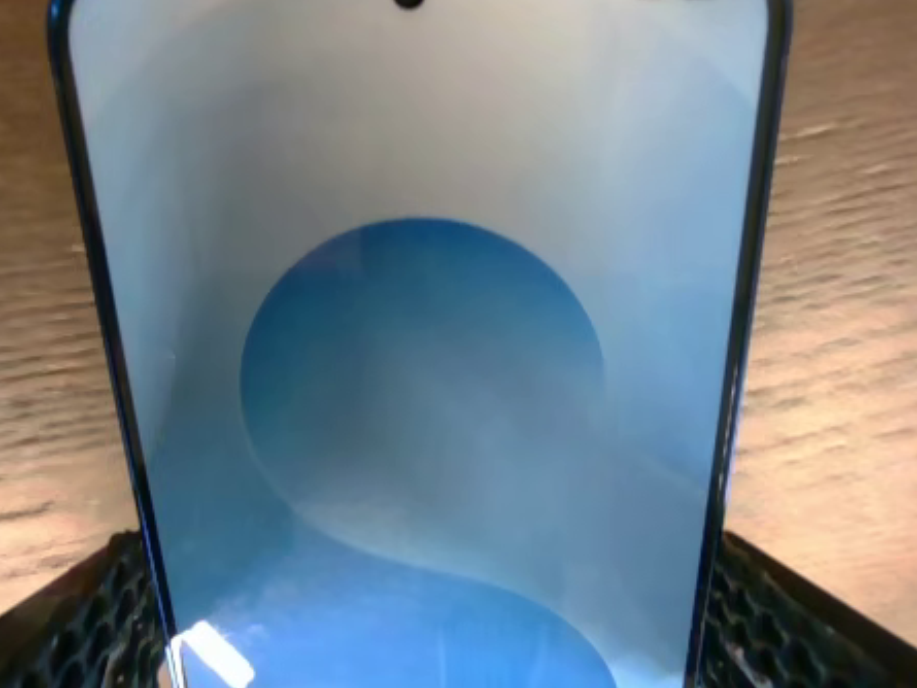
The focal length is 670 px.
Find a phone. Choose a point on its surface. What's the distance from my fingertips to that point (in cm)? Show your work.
Where the fingertips would meet: at (429, 571), depth ≈ 9.5 cm
Phone: at (423, 159), depth ≈ 7.0 cm
Ahead = object depth − fingertip depth = 7.0 − 9.5 = -2.5 cm
Right of the fingertips ≈ 0.0 cm
Down from the fingertips ≈ -5.2 cm
Straight-line distance = √(ahead² + right² + down²) = √((-2.5)² + 0.0² + (-5.2)²) = 5.8 cm
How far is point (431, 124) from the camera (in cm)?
6.9
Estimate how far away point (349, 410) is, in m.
0.077
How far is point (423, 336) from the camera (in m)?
0.075
